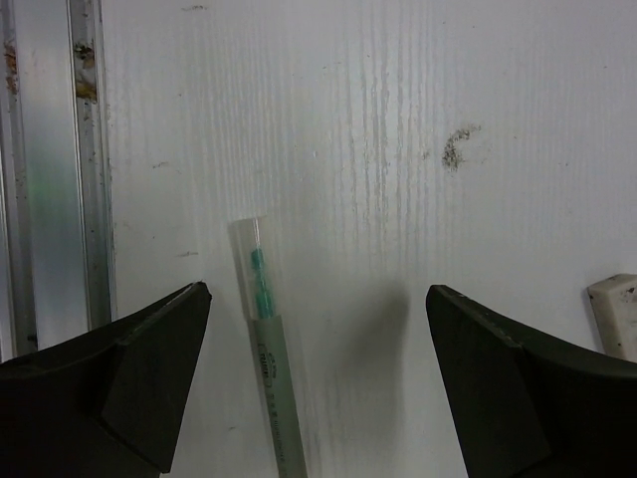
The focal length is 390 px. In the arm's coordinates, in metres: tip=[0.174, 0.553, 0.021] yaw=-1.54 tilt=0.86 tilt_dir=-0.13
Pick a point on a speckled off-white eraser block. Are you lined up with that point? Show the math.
Speckled off-white eraser block: pixel (613, 296)
Spot straight below the gripper: (311, 288)
Error right in the picture ~ 0.130 m
Error up in the picture ~ -0.006 m
Picture right, in the arm's axes = (cos(yaw), sin(yaw)) = (cos(-1.54), sin(-1.54)) = (0.031, -1.000)
Picture up, in the arm's axes = (-sin(yaw), cos(yaw)) = (1.000, 0.031)
Move = error right * picture right + error up * picture up = 0.130 * (0.031, -1.000) + (-0.006) * (1.000, 0.031) = (-0.002, -0.130) m
Target = tip + move = (0.174, 0.553) + (-0.002, -0.130) = (0.172, 0.423) m
Length of the move = sqrt((-0.002)**2 + (-0.130)**2) = 0.130 m
Lined up (within 0.02 m)? 0.130 >= 0.02, so no
